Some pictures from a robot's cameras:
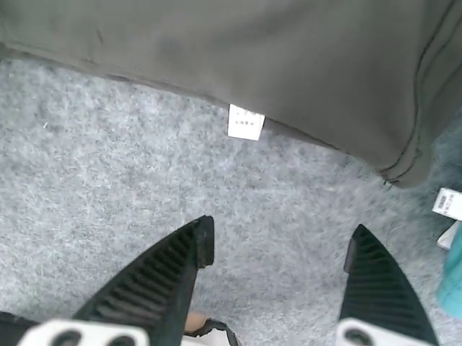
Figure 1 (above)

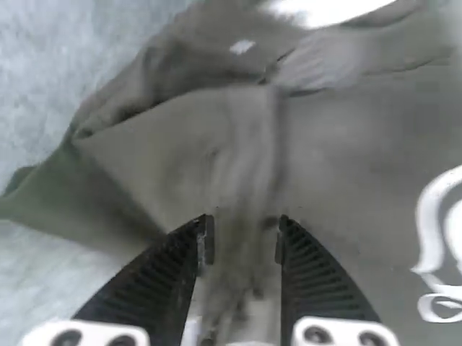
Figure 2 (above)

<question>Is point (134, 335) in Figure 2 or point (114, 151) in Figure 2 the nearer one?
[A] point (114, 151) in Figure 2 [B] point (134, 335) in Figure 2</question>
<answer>B</answer>
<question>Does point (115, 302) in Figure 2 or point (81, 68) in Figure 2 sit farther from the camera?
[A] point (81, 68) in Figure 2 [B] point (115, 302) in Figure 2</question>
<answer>A</answer>
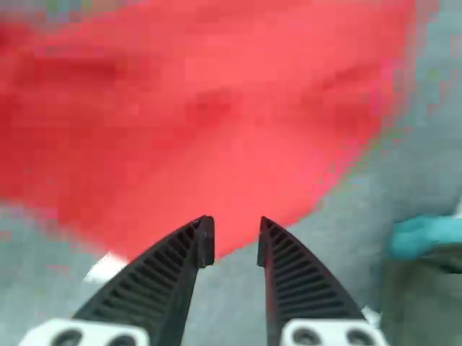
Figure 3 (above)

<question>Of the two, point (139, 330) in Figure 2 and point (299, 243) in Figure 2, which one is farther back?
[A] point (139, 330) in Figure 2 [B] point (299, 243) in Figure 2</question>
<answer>B</answer>
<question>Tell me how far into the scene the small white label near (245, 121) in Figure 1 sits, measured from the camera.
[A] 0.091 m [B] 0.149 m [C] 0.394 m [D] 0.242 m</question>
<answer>B</answer>
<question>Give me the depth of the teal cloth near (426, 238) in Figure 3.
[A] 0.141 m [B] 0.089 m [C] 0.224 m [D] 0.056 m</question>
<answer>C</answer>
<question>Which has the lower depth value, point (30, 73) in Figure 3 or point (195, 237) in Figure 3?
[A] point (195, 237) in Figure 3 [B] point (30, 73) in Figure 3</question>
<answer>A</answer>
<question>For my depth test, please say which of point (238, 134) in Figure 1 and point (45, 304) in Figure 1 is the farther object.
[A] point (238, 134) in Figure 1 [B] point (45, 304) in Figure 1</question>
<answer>B</answer>
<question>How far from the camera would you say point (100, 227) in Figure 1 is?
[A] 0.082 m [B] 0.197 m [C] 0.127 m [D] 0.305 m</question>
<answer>B</answer>
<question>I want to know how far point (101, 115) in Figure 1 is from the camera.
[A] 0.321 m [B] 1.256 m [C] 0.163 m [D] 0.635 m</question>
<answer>C</answer>
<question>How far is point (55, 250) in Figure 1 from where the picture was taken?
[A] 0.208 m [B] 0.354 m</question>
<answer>A</answer>
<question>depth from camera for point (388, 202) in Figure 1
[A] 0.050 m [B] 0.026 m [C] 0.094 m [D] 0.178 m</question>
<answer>D</answer>
